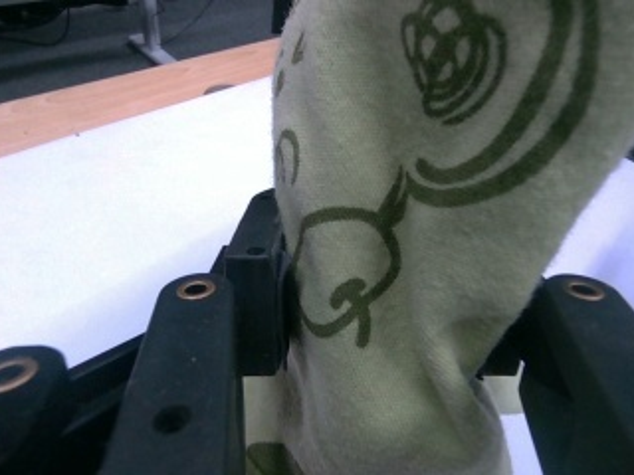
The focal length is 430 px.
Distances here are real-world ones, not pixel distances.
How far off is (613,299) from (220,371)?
0.06 m

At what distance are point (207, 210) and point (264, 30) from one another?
6.269 feet

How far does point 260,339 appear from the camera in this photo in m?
0.08

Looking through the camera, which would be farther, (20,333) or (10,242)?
(10,242)

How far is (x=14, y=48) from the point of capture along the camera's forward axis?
1.61 metres

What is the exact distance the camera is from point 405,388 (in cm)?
7.6

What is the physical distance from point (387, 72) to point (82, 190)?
0.938 ft

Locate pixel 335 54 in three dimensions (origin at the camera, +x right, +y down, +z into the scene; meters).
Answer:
(0.003, -0.027, 0.062)

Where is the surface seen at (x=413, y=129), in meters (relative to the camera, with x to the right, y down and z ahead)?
(0.014, -0.015, 0.061)

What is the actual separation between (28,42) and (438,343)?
6.828 feet

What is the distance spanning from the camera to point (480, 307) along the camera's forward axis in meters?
0.07

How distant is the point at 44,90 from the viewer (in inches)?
57.52

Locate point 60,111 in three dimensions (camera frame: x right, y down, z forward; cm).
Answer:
(-21.8, -10.7, 37.3)

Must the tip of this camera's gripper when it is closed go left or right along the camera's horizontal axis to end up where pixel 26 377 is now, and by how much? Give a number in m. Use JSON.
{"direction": "left", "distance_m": 0.053}

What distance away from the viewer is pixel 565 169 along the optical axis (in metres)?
0.05

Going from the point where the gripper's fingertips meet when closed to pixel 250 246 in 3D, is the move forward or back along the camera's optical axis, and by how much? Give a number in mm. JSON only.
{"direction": "back", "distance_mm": 28}

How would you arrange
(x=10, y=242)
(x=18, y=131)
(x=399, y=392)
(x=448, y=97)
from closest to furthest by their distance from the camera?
1. (x=448, y=97)
2. (x=399, y=392)
3. (x=10, y=242)
4. (x=18, y=131)

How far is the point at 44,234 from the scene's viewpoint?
264 mm

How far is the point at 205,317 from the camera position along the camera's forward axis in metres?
0.07

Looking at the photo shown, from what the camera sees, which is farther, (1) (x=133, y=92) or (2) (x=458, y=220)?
(1) (x=133, y=92)

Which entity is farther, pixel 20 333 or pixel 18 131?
pixel 18 131

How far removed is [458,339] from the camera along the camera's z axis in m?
0.07

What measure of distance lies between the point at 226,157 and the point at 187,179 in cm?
3.9

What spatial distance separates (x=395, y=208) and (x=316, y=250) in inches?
0.60

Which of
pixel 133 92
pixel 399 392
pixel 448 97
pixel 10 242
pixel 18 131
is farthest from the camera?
pixel 133 92

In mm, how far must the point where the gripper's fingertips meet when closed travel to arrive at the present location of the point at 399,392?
43

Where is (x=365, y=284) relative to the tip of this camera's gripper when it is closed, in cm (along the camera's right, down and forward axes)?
(-0.6, 0.6, -3.8)
